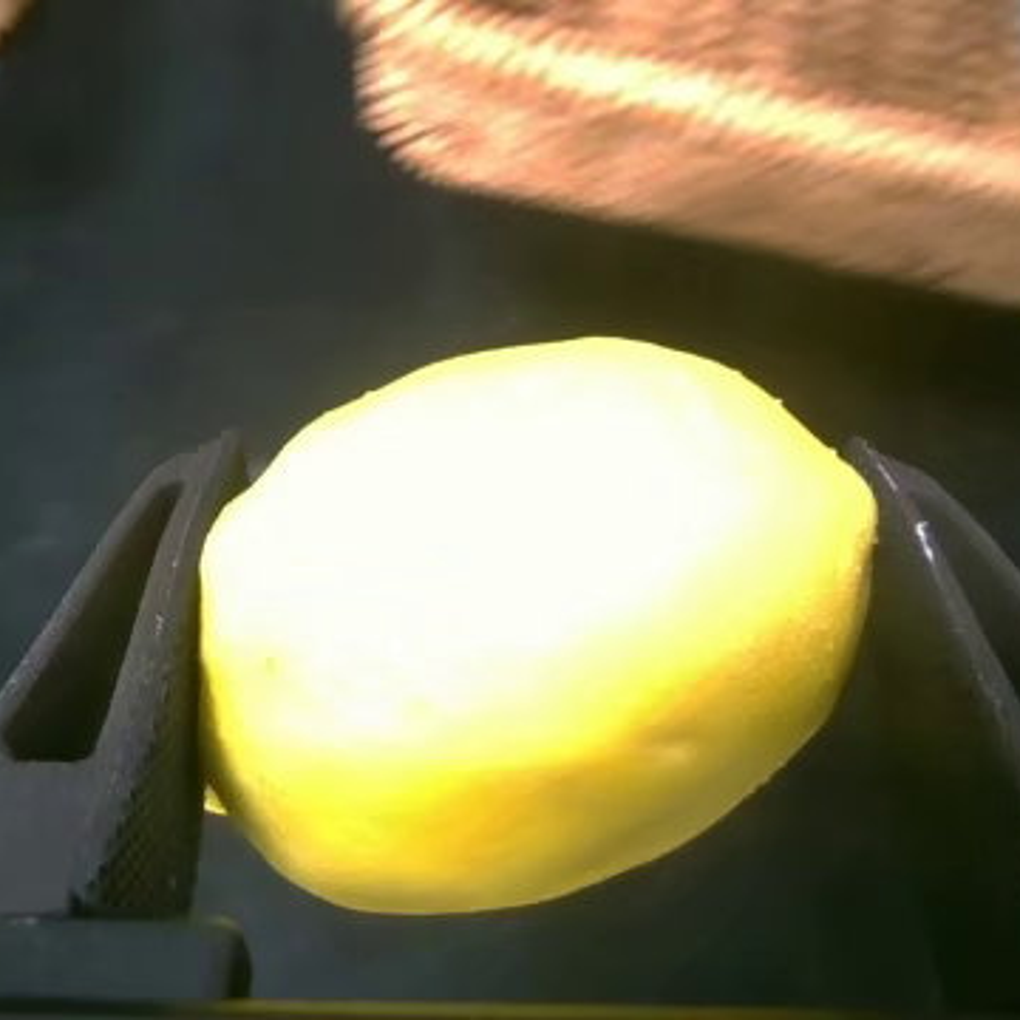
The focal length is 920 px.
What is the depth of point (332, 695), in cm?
8.8
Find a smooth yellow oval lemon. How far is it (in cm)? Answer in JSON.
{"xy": [536, 562], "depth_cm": 8.9}
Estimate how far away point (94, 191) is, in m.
0.203
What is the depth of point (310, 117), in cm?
20.1
